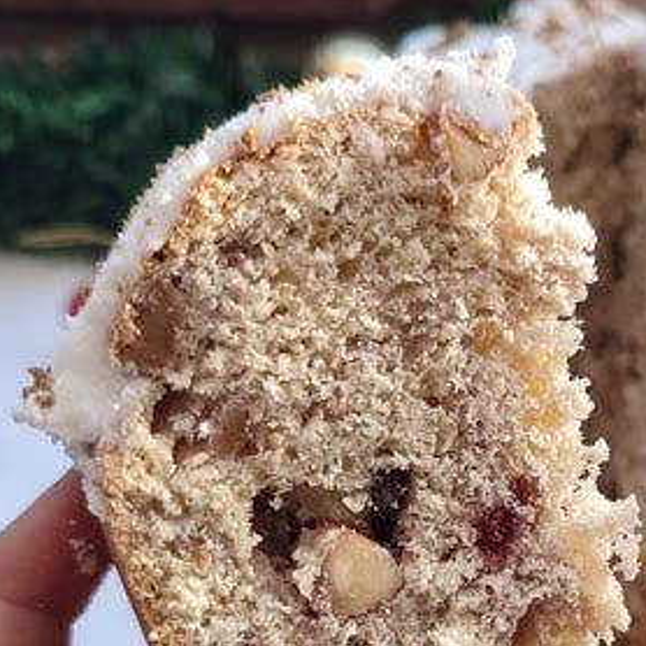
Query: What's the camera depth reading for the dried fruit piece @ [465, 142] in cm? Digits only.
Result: 25.1
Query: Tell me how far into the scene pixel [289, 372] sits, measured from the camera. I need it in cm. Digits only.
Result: 25.3
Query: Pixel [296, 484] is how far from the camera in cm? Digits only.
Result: 26.0
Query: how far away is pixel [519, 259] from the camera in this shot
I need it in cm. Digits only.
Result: 25.8
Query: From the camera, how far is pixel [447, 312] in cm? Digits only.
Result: 25.9
